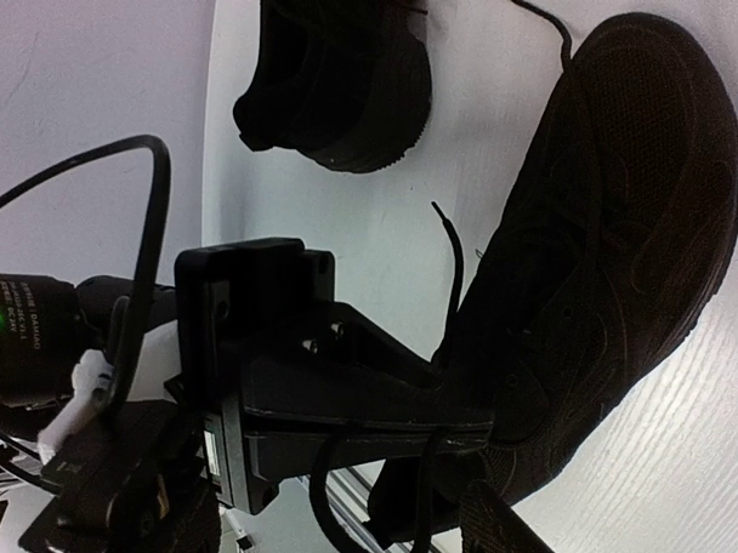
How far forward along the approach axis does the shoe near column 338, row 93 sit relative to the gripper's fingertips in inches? roughly 7.3 in
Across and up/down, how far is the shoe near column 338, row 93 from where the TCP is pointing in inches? left by 0.1 in / up by 3.6 in
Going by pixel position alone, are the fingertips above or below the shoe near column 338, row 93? below
